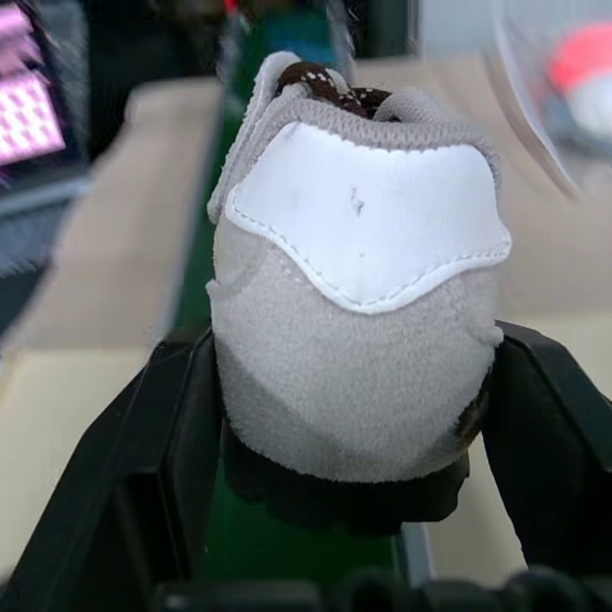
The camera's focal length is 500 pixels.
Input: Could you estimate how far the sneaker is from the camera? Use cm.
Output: 7.6 centimeters
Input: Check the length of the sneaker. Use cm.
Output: 8.4 centimeters
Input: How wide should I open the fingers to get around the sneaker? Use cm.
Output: 4.8 centimeters
